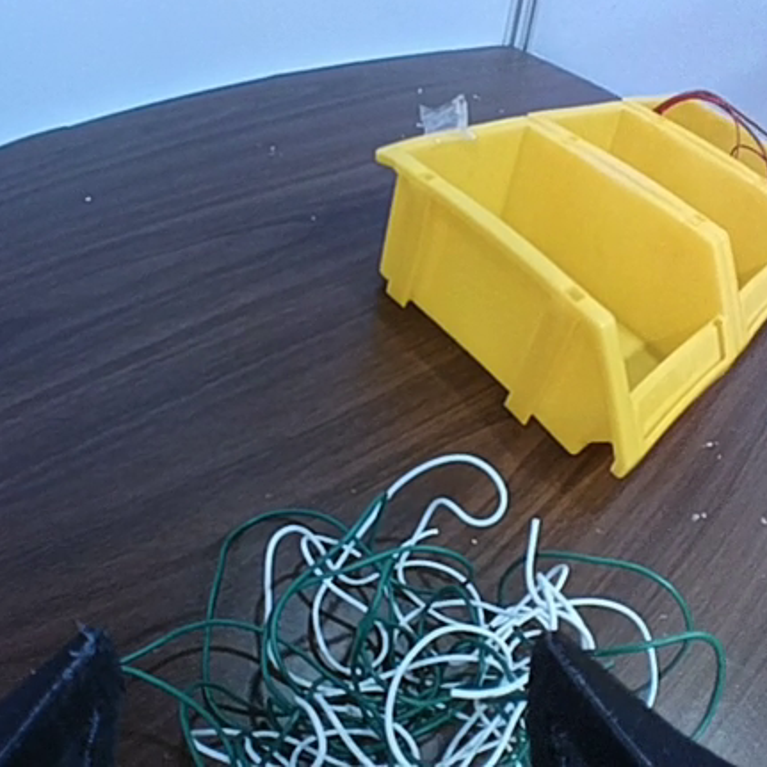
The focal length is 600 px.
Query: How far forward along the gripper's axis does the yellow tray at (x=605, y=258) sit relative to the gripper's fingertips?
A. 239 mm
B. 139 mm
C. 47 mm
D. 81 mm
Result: A.
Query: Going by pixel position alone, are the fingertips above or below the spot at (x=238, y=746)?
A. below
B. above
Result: B.
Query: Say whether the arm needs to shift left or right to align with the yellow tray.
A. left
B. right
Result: B.
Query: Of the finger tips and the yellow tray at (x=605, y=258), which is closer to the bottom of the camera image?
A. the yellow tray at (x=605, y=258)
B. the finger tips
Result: B.
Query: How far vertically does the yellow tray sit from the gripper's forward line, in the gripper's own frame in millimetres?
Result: 11 mm up
